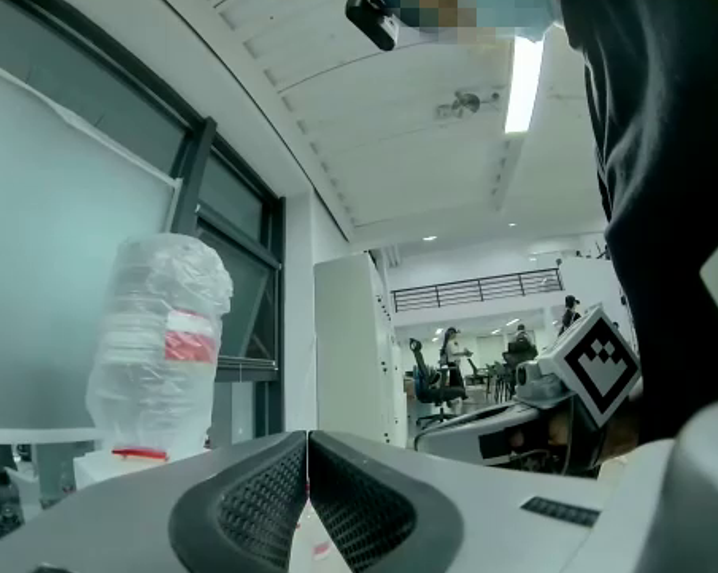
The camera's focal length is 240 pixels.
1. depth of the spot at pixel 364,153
241.9 centimeters
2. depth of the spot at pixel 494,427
15.4 centimeters
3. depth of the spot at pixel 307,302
189.5 centimeters
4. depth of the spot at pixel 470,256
571.3 centimeters
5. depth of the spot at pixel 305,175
225.7 centimeters
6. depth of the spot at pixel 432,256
590.2 centimeters
